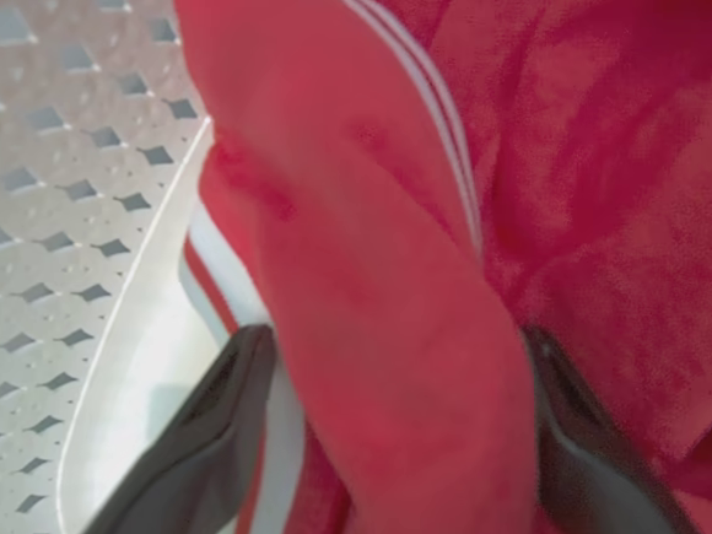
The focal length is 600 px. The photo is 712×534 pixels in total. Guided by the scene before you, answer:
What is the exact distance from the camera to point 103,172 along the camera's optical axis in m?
0.165

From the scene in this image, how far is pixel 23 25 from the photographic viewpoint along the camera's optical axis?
12.4cm

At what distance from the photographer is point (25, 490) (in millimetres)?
174

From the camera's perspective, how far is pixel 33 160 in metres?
0.143

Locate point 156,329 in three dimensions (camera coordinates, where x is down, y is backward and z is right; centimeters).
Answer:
(2.0, -19.0, -6.3)

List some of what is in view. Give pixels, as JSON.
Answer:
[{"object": "clothing", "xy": [695, 136]}]

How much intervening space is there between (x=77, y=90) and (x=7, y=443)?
10.1 cm

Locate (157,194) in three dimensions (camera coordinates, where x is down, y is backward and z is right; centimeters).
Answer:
(-2.1, -18.7, -6.0)

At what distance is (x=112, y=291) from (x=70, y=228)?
2.9 centimetres

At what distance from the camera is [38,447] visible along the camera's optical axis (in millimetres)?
179

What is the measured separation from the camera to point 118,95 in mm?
156

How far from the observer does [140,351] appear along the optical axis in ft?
0.628

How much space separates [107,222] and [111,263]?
0.014m

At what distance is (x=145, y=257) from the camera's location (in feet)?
0.620
